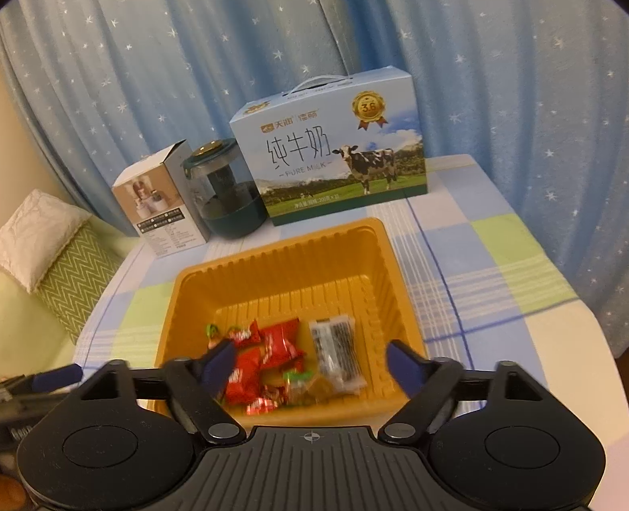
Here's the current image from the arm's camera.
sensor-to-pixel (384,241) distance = 31 centimeters.
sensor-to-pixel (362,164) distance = 45 centimeters.
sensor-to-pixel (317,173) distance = 46 centimeters.
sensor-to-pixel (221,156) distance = 44 centimeters.
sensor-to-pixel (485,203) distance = 42 centimeters.
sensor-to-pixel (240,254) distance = 37 centimeters.
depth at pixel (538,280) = 29 centimeters.
